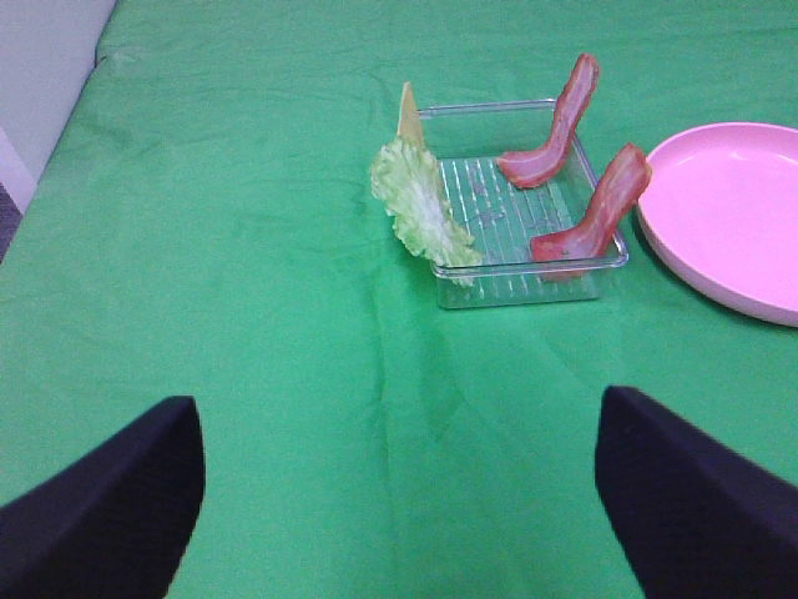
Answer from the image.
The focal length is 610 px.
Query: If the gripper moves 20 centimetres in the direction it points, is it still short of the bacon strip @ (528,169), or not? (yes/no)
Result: Yes.
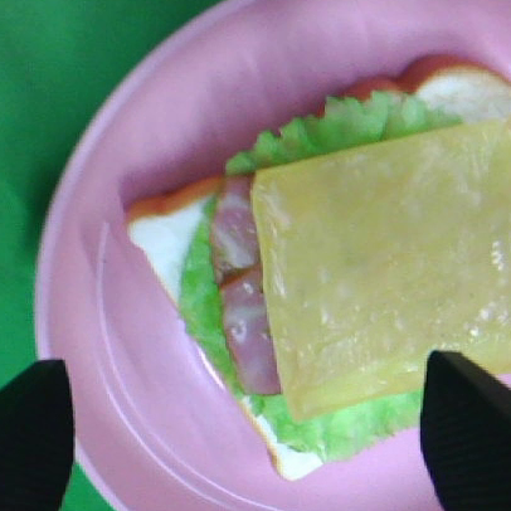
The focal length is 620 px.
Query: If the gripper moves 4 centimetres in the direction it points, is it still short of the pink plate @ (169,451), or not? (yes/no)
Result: Yes.
